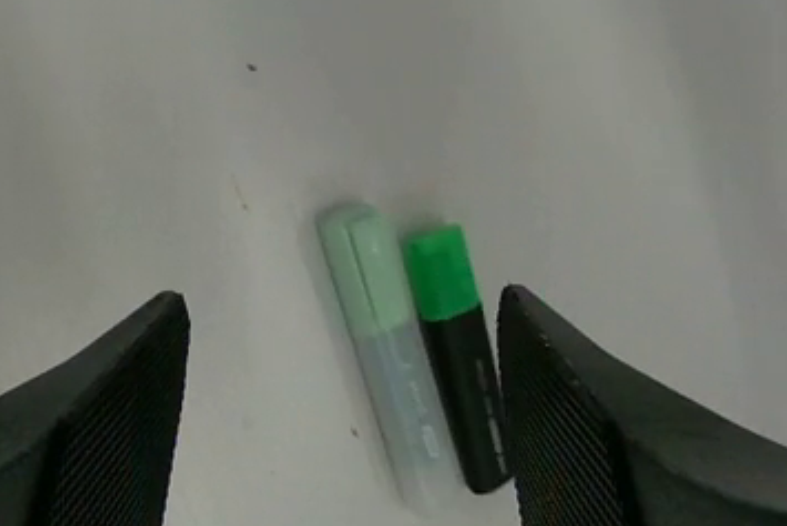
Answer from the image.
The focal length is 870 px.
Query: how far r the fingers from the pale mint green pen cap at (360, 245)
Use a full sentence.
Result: The separation between the fingertips and the pale mint green pen cap at (360, 245) measures 16.6cm.
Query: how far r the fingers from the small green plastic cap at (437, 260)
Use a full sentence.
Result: The separation between the fingertips and the small green plastic cap at (437, 260) measures 18.8cm.
